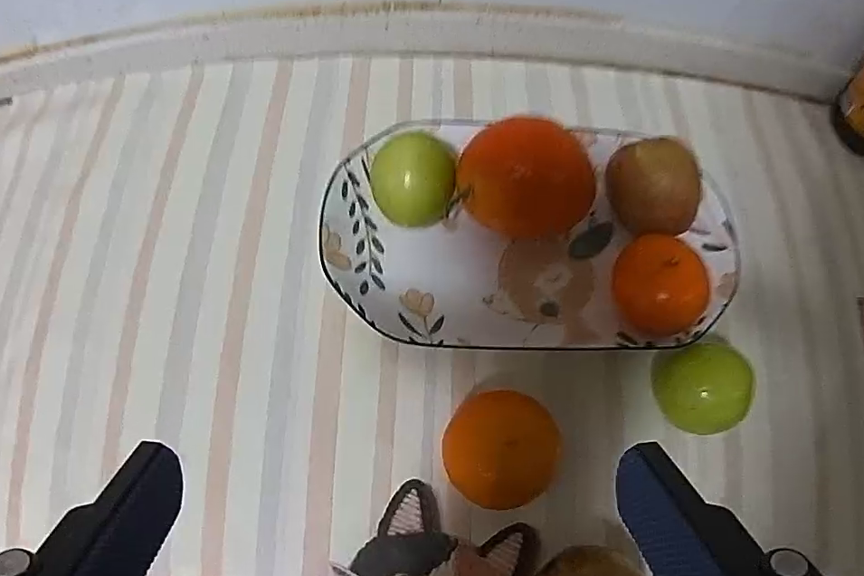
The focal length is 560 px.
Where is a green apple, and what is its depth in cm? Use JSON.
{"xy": [707, 380], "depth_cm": 26.5}
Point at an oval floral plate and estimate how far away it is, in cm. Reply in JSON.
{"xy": [450, 282], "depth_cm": 33.3}
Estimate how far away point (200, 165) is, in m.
0.384
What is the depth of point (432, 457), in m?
0.302
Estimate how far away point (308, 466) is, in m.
0.303
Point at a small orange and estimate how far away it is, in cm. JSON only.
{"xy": [500, 441], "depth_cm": 25.8}
